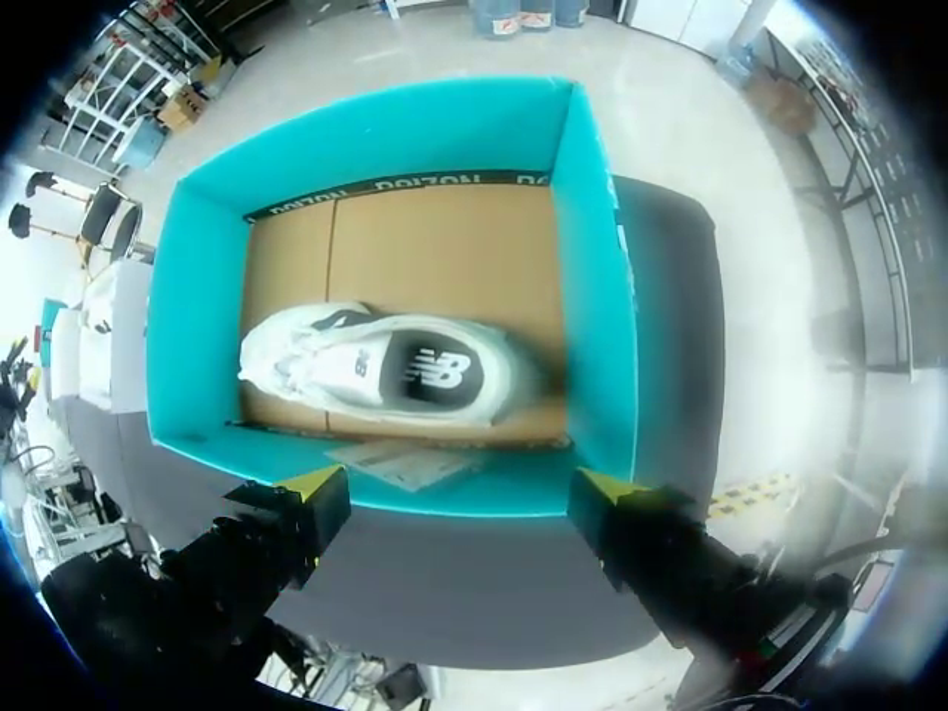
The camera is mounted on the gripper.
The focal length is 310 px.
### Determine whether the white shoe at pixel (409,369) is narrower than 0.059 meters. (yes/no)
no

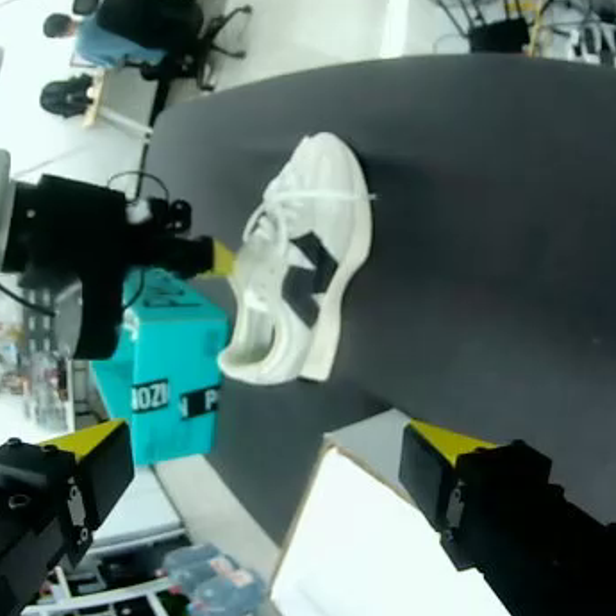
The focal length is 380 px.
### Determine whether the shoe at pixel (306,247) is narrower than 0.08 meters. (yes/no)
no

